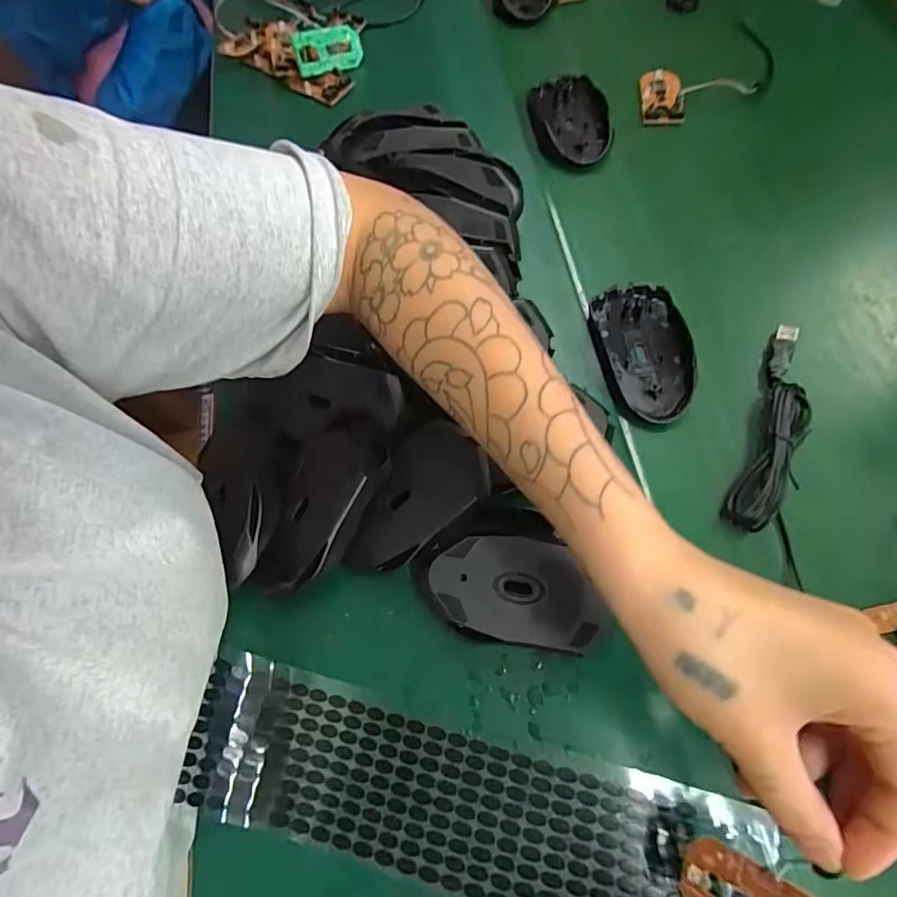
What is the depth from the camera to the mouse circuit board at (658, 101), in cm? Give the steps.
Opposite edges: (661, 68), (661, 126)
Actual size parallel to the image plane ≈ 5.4 cm
Size in the image = 126 - 68 = 58 px
Focal length ≈ 540 px
Depth = focal length · actual size / size in the image = 540 · 5.4 / 58 = 50.3 cm
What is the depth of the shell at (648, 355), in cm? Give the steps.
Opposite edges: (618, 287), (665, 426)
Actual size parallel to the image plane ≈ 10.8 cm
Size in the image = √((665 - 618)² + (426 - 287)²) = 147 px
Depth = focal length · actual size / size in the image = 540 · 10.8 / 147 = 39.7 cm
